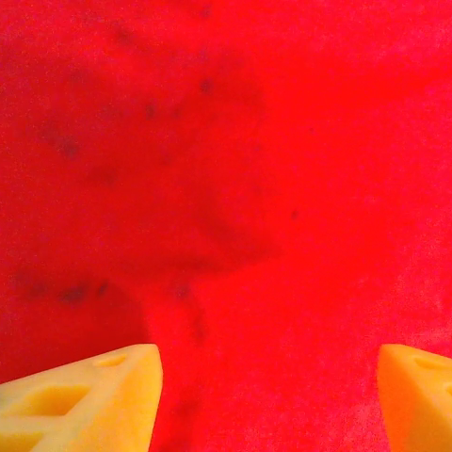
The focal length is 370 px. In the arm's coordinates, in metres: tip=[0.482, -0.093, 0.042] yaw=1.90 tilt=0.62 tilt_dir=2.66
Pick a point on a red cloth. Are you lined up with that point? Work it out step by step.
Red cloth: pixel (266, 188)
Going straight down, the gripper lands at: (241, 344)
Gap right in the image ≈ 0.007 m
Gap up in the image ≈ 0.046 m
Image right, in the arm's axes = (cos(yaw), sin(yaw)) = (cos(1.90), sin(1.90)) = (-0.323, 0.946)
Image up, in the arm's axes = (-sin(yaw), cos(yaw)) = (-0.946, -0.323)
Move = gap right * image right + gap up * image up = 0.007 * (-0.323, 0.946) + 0.046 * (-0.946, -0.323) = (-0.046, -0.008) m
Goal = tip + move = (0.482, -0.093) + (-0.046, -0.008) = (0.436, -0.101) m
Distance to move = sqrt((-0.046)^2 + (-0.008)^2) = 0.047 m
Lined up (within 0.02 m)? 0.047 >= 0.02, so no
